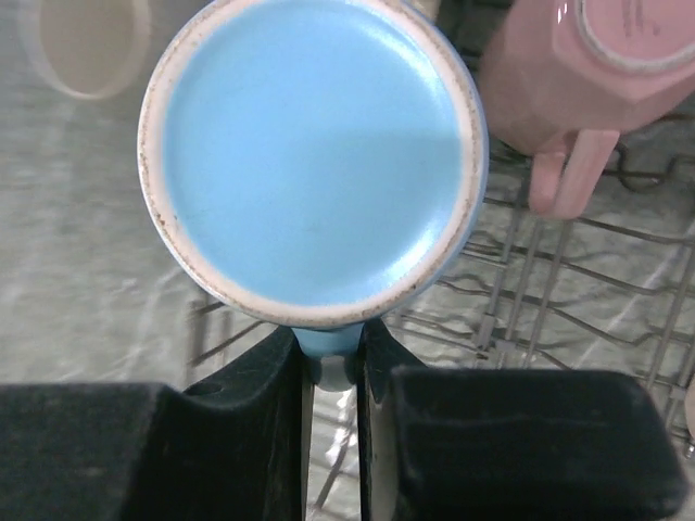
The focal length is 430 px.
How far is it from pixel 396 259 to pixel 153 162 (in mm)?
46

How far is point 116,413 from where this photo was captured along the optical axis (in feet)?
0.105

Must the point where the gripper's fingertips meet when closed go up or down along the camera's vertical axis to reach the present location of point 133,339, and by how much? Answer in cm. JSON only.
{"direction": "down", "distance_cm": 5.1}

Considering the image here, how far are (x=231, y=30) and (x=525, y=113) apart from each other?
155mm

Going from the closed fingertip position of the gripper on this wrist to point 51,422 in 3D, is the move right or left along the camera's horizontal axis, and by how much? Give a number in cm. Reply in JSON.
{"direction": "left", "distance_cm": 2.0}

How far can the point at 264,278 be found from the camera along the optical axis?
76 millimetres

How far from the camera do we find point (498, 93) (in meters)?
0.204

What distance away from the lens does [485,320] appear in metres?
0.279

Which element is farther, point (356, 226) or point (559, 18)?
point (559, 18)

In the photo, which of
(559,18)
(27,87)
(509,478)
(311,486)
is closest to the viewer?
(509,478)

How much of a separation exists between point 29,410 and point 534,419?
38 millimetres

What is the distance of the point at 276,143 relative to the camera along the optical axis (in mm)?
73

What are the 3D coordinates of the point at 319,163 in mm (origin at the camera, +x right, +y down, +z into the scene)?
(-6, -16, 72)

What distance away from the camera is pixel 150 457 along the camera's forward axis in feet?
0.100

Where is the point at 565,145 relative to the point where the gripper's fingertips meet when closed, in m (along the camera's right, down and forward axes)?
(0.102, -0.069, 0.050)

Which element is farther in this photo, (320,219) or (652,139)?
(652,139)

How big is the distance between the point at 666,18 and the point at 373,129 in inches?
5.12

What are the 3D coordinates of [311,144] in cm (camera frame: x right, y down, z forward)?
(-0.8, -1.9, 7.2)

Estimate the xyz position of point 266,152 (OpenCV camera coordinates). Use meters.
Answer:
(-0.015, -0.018, 0.073)

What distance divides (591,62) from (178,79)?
0.136m

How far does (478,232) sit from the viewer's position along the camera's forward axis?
27.6 cm

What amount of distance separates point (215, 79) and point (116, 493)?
0.211 ft

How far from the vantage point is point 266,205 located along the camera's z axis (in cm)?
7.4

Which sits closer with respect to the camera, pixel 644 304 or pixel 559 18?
pixel 559 18

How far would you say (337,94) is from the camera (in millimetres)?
71

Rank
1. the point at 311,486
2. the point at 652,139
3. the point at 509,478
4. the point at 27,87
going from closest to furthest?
the point at 509,478 < the point at 311,486 < the point at 652,139 < the point at 27,87

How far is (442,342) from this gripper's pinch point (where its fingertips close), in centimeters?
15.8
